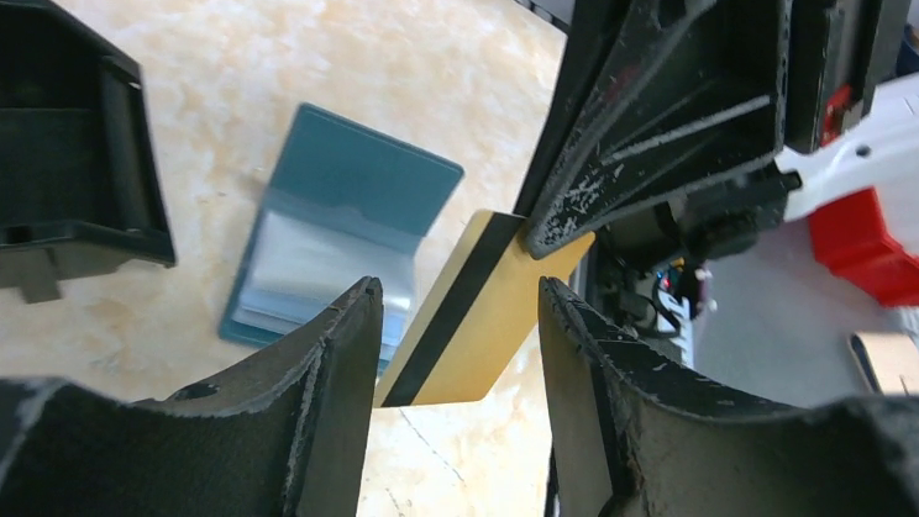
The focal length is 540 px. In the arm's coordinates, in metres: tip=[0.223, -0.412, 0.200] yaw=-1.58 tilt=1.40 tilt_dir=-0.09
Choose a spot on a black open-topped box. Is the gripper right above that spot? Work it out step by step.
Black open-topped box: at (43, 196)
Going straight down, the gripper lands at: (428, 313)
Error right in the picture ~ -0.155 m
Error up in the picture ~ 0.088 m
Picture right, in the arm's axes = (cos(yaw), sin(yaw)) = (cos(-1.58), sin(-1.58)) = (-0.009, -1.000)
Picture up, in the arm's axes = (-sin(yaw), cos(yaw)) = (1.000, -0.009)
Move = error right * picture right + error up * picture up = -0.155 * (-0.009, -1.000) + 0.088 * (1.000, -0.009) = (0.089, 0.154) m
Goal = tip + move = (0.223, -0.412) + (0.089, 0.154) = (0.312, -0.258) m
Length of the move = sqrt(0.089**2 + 0.154**2) = 0.178 m
Lined up (within 0.02 m)? 0.178 >= 0.02, so no
